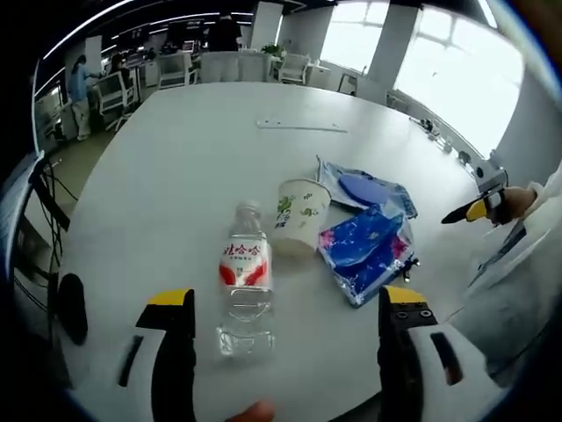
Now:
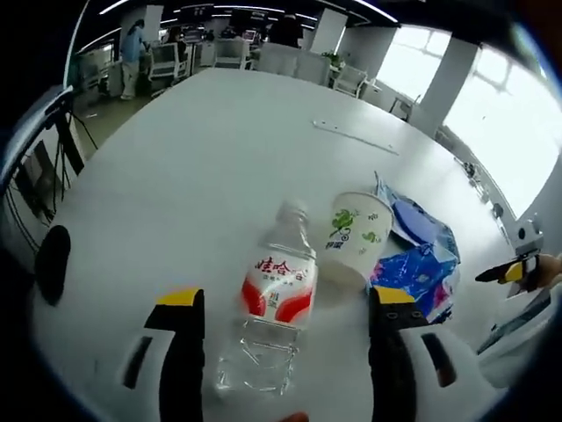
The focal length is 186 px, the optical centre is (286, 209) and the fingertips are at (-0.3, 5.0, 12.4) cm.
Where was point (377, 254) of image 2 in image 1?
[317, 224]
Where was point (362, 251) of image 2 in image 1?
[301, 225]
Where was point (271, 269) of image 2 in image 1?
[234, 251]
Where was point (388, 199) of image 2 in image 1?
[333, 175]
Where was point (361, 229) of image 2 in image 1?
[299, 208]
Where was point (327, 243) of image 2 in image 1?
[276, 225]
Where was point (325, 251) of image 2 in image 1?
[274, 231]
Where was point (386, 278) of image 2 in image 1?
[339, 241]
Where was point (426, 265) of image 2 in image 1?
[375, 223]
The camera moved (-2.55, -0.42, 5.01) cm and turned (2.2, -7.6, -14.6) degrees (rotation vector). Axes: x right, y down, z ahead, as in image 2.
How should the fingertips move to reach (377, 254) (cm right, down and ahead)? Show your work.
Match in image 1: (317, 224)
Lens distortion: too large to triangulate
Depth ≈ 14.7 cm
Right of the camera ≈ 8.0 cm
Down from the camera ≈ 4.0 cm
Offset = (right, down, depth) − fingertips = (8.0, 4.0, 14.7) − (-0.3, 5.0, 12.4) = (8.3, -1.0, 2.3) cm
Between the fingers? no
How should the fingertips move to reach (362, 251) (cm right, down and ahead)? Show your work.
Match in image 1: (301, 225)
Lens distortion: too large to triangulate
Depth ≈ 14.0 cm
Right of the camera ≈ 6.2 cm
Down from the camera ≈ 3.5 cm
Offset = (right, down, depth) − fingertips = (6.2, 3.5, 14.0) − (-0.3, 5.0, 12.4) = (6.5, -1.5, 1.6) cm
Between the fingers? no
